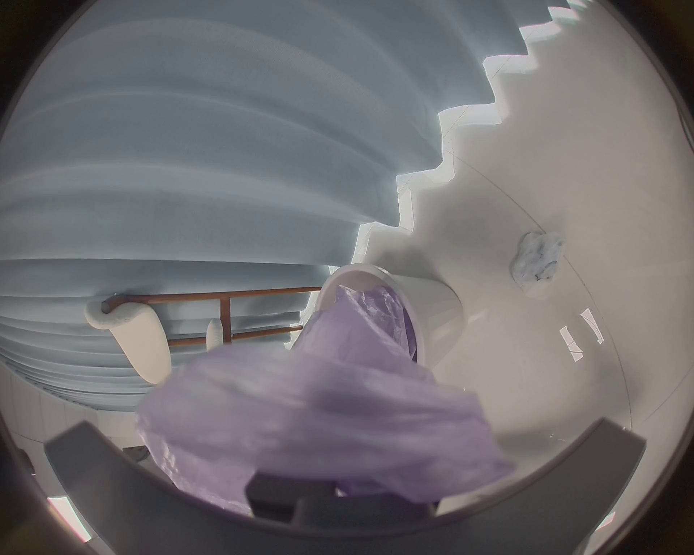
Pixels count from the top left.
Comparing the spot at pixel <202, 336> and the spot at pixel <450, 255>, the smaller distance from the camera belongs to the spot at pixel <450, 255>.
The spot at pixel <474, 127> lies at roughly 30.9 cm from the camera.
The distance from the camera to the spot at pixel <276, 186> is 27.2 cm.
Depth comparison of the spot at pixel <176, 242> and the spot at pixel <427, 214>: the farther is the spot at pixel <427, 214>.
The spot at pixel <444, 237> has a depth from the camera of 39.2 cm.
Measured point to point, the spot at pixel <202, 336> and the spot at pixel <176, 242> are 49.3 cm apart.
